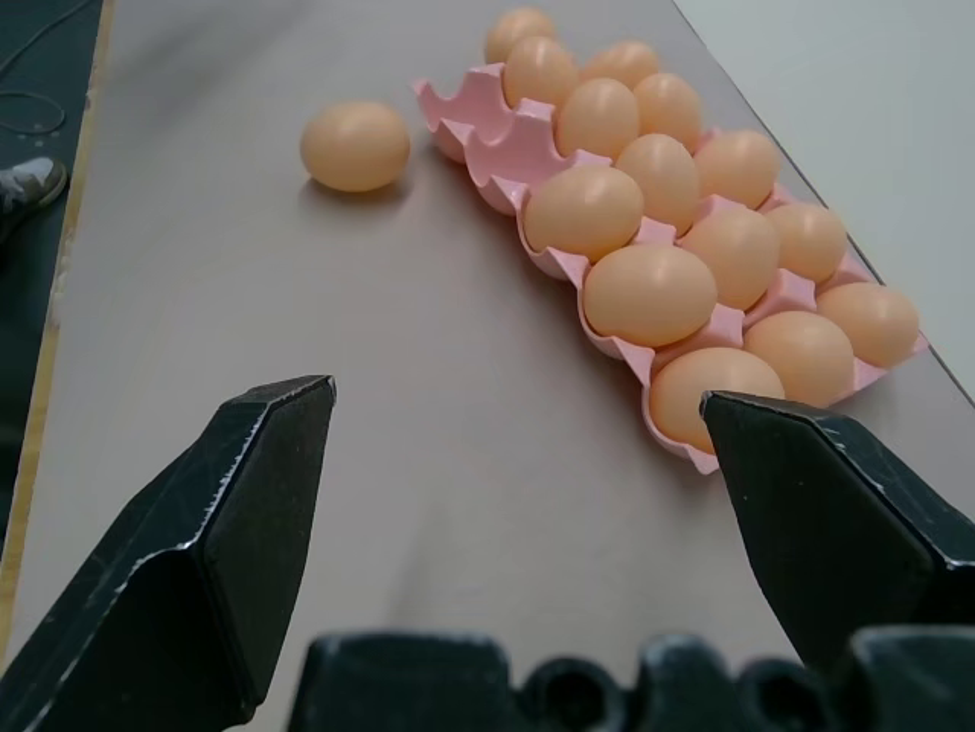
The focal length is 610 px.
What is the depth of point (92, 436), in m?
0.196
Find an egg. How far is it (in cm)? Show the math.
Location: (709, 369)
Edges: (661, 432), (755, 356)
Apparent span = √((755 − 661)² + (432 − 356)²) = 121 px
Physical span ≈ 4.4 cm
Depth = focal length × physical span / apparent span = 610 × 4.4 / 121 = 22.2 cm
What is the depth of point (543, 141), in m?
0.282
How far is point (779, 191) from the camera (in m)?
0.304
